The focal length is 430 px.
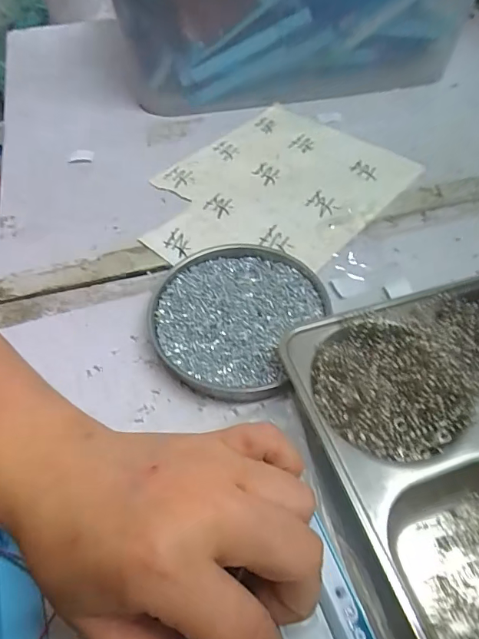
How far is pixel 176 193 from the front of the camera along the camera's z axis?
0.44 metres

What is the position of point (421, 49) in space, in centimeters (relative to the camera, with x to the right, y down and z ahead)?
(23.7, -35.1, 55.8)

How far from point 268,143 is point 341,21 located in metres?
0.17

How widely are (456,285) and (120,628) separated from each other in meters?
0.29

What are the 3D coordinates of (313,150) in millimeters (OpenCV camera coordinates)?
(84, -191, 487)

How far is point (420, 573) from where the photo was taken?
23.6 cm

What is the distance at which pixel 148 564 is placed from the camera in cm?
14.0

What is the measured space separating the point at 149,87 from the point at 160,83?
0.02 metres

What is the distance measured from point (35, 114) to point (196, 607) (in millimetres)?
592

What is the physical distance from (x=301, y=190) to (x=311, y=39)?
212mm

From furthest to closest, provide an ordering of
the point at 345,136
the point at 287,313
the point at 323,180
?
the point at 345,136 → the point at 323,180 → the point at 287,313

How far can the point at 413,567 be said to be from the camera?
0.24 m

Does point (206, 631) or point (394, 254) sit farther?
point (394, 254)

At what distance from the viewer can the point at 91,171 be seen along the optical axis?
474 millimetres

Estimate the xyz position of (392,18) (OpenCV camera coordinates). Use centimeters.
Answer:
(18.5, -36.3, 51.8)

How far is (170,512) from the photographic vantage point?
6.04 inches

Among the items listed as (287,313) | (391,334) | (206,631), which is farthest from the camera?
(287,313)

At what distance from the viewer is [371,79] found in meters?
0.58

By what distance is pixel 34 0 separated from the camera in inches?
67.21

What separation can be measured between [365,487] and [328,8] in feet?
1.65

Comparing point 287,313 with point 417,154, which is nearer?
point 287,313

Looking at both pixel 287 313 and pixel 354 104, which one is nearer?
pixel 287 313

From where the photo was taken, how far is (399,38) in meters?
0.54
